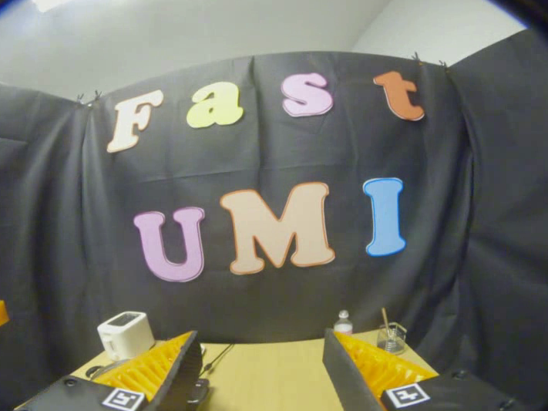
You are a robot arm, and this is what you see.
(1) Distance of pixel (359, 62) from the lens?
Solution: I'd estimate 91.1 centimeters.
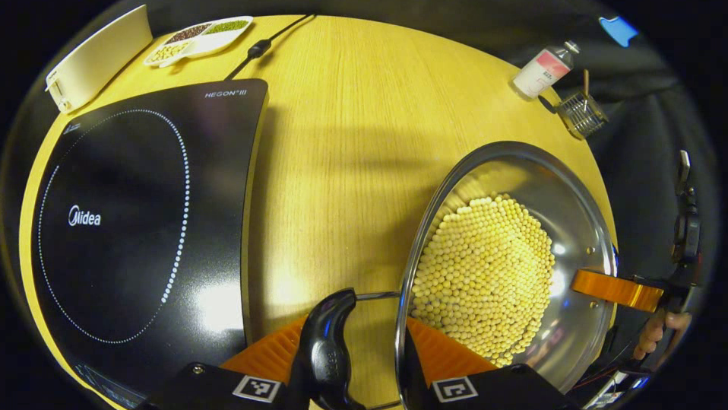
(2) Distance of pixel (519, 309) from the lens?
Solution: I'd estimate 17.0 centimeters.
